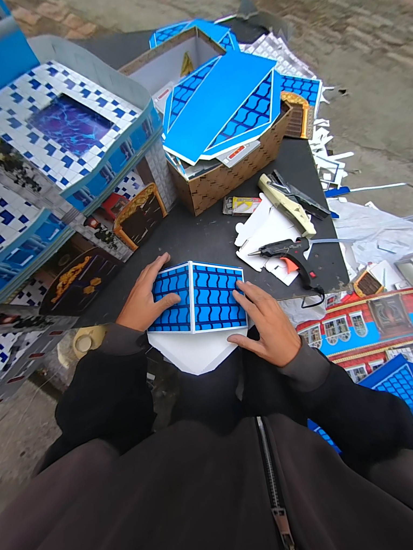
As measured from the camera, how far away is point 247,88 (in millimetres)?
365

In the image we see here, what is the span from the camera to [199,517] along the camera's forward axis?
0.197 meters

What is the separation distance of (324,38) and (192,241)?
208.8 cm

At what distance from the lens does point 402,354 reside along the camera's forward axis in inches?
31.91

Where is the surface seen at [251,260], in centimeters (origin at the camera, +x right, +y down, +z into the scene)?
(9.4, -3.0, 41.2)

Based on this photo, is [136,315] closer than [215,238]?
Yes

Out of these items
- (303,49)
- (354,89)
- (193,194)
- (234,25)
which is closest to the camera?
(193,194)

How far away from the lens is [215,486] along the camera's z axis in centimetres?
22.3

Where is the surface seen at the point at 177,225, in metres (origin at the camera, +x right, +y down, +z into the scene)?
(-0.065, -0.112, 0.441)

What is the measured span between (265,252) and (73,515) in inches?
16.54

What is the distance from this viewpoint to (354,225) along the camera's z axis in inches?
38.79

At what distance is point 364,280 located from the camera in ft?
2.955

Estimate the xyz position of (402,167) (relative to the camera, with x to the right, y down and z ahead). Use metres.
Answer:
(1.034, -0.570, 1.034)

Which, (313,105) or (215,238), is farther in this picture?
(313,105)

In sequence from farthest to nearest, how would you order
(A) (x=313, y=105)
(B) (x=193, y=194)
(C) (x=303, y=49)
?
(C) (x=303, y=49) > (A) (x=313, y=105) > (B) (x=193, y=194)

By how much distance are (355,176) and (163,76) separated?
1021 mm

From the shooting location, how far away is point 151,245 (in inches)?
17.14

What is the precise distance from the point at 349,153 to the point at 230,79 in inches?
39.45

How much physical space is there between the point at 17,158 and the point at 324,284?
48.5 centimetres

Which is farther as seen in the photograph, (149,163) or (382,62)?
(382,62)

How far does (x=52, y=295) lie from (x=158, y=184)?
0.837 feet

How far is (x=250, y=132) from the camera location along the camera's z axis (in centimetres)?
33.2

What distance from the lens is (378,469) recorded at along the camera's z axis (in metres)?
0.240
